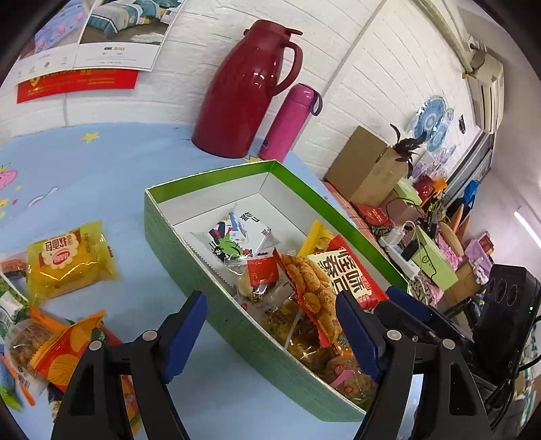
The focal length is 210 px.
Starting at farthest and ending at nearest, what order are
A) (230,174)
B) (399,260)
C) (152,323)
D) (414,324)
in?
(399,260)
(230,174)
(152,323)
(414,324)

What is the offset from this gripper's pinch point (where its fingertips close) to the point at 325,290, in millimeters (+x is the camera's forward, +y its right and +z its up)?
(15, 39, -3)

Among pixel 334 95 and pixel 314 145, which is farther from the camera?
pixel 314 145

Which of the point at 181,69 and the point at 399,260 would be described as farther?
the point at 399,260

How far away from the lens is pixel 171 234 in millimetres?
149

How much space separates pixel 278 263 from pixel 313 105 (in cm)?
35.9

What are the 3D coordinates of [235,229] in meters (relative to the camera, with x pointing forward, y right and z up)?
(0.225, -0.039, 0.010)

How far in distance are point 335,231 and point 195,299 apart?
242 mm

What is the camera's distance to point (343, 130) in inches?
24.65

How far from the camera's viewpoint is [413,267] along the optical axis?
582 mm

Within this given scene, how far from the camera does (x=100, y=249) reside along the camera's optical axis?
0.142 metres

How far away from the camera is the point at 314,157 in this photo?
0.689 meters

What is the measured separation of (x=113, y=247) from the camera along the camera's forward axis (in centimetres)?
17.8

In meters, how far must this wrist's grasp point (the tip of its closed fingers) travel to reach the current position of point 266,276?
0.041

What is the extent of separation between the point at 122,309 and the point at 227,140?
0.350 m

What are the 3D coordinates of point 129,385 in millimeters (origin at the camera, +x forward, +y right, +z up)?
(105, -113, -117)

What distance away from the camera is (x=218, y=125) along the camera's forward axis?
35.3cm

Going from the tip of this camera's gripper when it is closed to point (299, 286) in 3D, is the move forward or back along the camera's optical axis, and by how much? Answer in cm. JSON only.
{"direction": "forward", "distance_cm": 2.2}

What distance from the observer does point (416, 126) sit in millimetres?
708

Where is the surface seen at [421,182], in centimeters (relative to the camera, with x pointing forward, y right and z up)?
(113.2, 103.6, 38.5)

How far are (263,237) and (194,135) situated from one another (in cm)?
30.3

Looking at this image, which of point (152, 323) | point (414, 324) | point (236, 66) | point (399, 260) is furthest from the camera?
point (399, 260)

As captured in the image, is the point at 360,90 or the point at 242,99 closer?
the point at 242,99

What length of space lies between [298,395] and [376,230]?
25.13 inches

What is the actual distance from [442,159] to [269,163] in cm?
152.9

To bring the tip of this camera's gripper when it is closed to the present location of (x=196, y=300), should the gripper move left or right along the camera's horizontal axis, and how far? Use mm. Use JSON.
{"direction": "left", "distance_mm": 38}

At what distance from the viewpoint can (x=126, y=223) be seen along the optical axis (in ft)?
0.669
